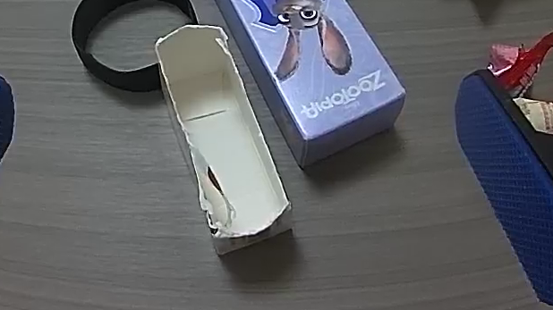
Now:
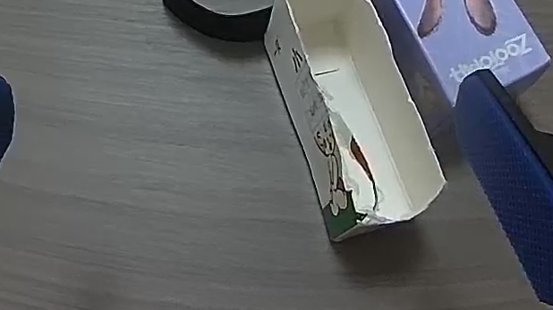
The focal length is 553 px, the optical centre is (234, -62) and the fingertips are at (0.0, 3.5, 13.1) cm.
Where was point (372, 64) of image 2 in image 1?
[244, 106]
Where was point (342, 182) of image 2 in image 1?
[201, 203]
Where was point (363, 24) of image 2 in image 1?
[233, 73]
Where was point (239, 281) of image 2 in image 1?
[140, 286]
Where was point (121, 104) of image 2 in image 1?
[48, 147]
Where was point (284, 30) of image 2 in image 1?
[164, 82]
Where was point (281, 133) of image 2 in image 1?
[175, 165]
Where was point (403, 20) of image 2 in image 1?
[264, 68]
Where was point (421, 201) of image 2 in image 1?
[269, 219]
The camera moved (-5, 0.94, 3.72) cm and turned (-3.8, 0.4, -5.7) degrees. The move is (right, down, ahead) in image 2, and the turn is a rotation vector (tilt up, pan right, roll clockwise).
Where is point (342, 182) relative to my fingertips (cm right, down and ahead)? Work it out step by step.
Same point in image 1: (201, 203)
Lens distortion: too large to triangulate
Depth by eye ≈ 13.7 cm
Right of the camera ≈ 2.9 cm
Down from the camera ≈ 6.6 cm
Offset = (right, down, depth) − fingertips = (2.9, 6.6, 13.7) − (0.0, 3.5, 13.1) = (2.9, 3.1, 0.6) cm
Would closing now pinch that exact spot? no
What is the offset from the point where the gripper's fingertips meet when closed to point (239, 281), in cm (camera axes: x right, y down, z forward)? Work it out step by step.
Same point in image 1: (140, 286)
Lens distortion: too large to triangulate
Depth by eye ≈ 14.6 cm
Right of the camera ≈ 0.2 cm
Down from the camera ≈ 10.6 cm
Offset = (right, down, depth) − fingertips = (0.2, 10.6, 14.6) − (0.0, 3.5, 13.1) = (0.2, 7.1, 1.5) cm
Would closing now pinch that exact spot? no
